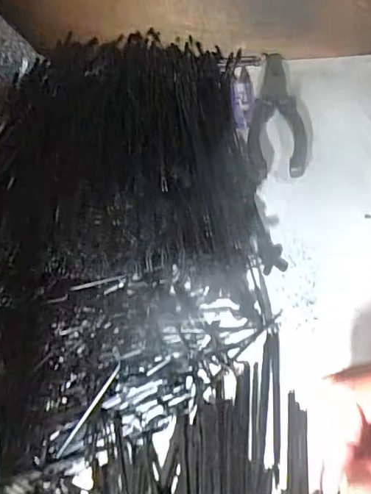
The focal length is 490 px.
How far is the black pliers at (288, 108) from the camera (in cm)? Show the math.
Edge pixels: (280, 54), (291, 177)
Actual size across the line of sight ≈ 11.6 cm
Size in the image = √((291 - 280)² + (177 - 54)²) = 123 px
Distance from the camera = focal length · actual size / size in the image = 490 · 11.6 / 123 = 46.2 cm
